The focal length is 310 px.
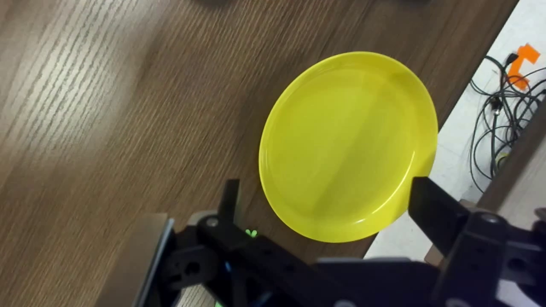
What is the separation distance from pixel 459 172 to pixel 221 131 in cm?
110.5

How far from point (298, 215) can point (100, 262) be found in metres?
0.183

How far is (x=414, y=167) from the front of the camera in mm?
313

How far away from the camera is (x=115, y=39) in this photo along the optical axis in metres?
0.235

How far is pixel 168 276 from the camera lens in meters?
0.102

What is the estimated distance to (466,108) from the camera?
1.058 metres

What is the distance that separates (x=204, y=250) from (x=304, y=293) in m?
0.045

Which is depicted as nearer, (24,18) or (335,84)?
(24,18)

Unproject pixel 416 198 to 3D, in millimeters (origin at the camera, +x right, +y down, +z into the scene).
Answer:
(69, 21, 152)

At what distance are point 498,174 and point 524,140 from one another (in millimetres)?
27

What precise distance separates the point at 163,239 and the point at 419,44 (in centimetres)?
28.8

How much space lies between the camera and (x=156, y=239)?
0.099m

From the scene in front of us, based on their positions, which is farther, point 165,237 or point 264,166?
point 264,166

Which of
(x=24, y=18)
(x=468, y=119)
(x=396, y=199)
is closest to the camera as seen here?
(x=24, y=18)

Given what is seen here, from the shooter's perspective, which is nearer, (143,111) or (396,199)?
(143,111)

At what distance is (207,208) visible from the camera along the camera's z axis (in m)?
0.289

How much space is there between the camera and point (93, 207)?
0.263 meters

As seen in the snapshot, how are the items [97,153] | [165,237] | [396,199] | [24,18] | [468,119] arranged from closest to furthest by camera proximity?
[165,237] → [24,18] → [97,153] → [396,199] → [468,119]

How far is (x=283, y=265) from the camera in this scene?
8.5cm

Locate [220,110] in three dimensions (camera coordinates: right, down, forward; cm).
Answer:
(-4.6, -3.8, 26.9)

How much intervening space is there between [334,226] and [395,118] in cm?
12.3

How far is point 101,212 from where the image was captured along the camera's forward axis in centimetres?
26.6

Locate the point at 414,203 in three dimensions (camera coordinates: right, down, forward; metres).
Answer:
(0.069, 0.024, 0.153)
